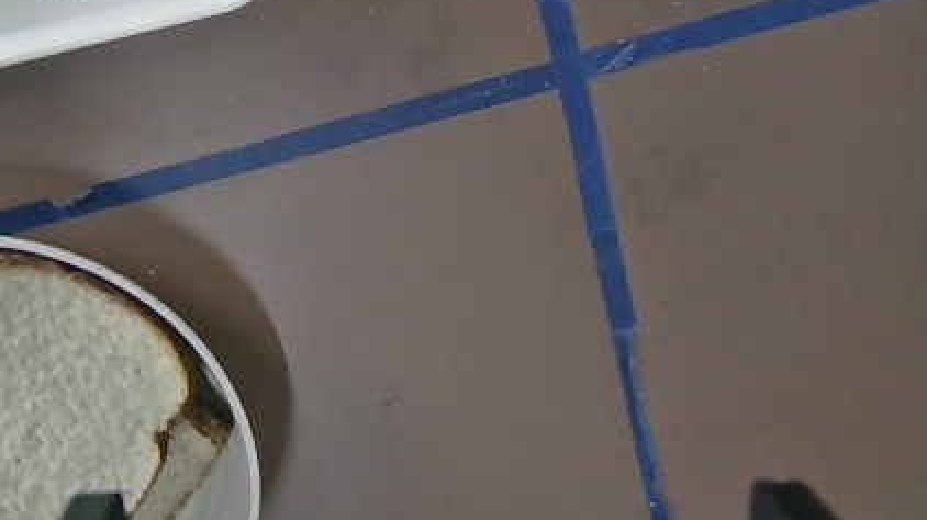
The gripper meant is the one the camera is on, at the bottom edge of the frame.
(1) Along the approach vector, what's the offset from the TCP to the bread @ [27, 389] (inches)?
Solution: roughly 7.6 inches
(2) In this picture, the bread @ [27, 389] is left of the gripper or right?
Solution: left
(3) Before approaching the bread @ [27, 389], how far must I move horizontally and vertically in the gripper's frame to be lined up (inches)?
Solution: 5.0 inches left and 1.8 inches down
